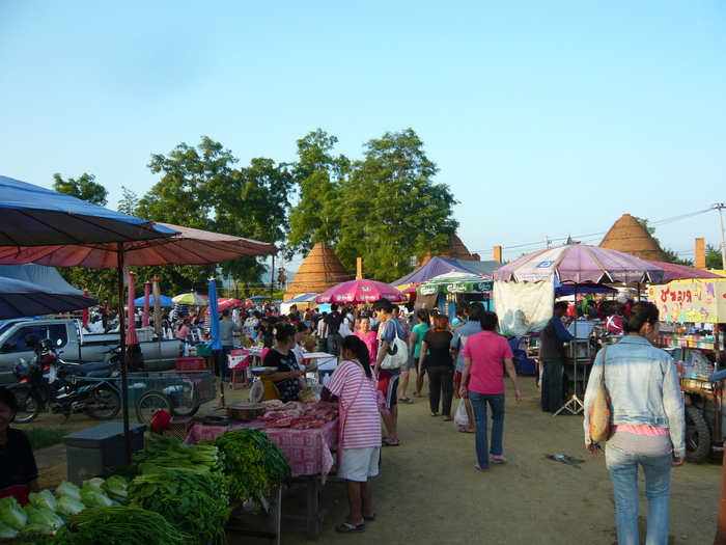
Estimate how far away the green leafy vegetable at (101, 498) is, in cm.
314.8
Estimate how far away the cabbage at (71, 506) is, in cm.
303.1
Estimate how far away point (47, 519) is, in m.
2.854
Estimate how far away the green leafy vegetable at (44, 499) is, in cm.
308.2
